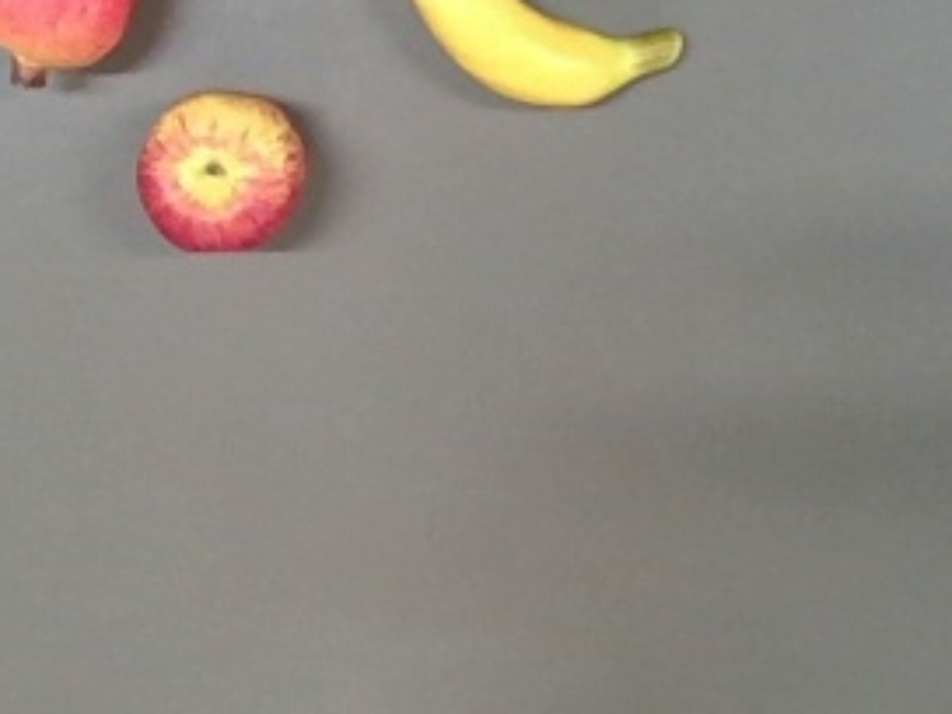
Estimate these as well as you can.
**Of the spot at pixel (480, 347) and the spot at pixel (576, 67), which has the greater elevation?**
The spot at pixel (576, 67).

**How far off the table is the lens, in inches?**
Approx. 25.1 in.

